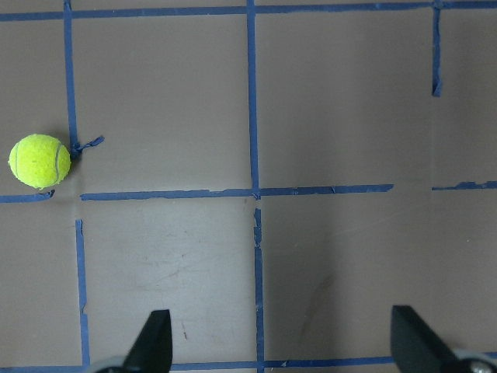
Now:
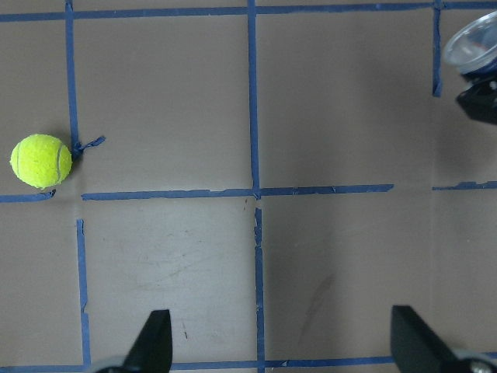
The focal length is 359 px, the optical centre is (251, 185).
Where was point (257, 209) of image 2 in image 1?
[256, 209]
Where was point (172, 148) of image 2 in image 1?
[171, 148]
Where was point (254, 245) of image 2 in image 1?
[253, 246]
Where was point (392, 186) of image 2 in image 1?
[392, 186]
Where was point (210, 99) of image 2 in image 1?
[210, 98]
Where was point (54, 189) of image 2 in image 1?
[53, 189]
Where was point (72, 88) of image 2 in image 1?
[71, 88]
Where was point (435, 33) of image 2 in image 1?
[435, 32]
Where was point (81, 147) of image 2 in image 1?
[80, 147]
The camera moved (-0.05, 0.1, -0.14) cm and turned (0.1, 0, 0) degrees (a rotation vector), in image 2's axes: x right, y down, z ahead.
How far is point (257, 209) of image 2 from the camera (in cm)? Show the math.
In image 1: (256, 209)
Lens distortion: small
With the camera's turn undone = (256, 209) rotated by (-0.1, 0, 0) degrees = (256, 210)
Shift in x = 256 − 257 = -1 px, too small to triangulate
Depth by eye ≈ 48.7 cm
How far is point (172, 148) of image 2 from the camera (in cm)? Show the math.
In image 1: (171, 148)
Lens distortion: small
With the camera's turn undone = (171, 148) rotated by (-0.1, 0, 0) degrees = (171, 149)
Shift in x = 171 − 172 = -1 px, too small to triangulate
Depth by eye ≈ 48.1 cm
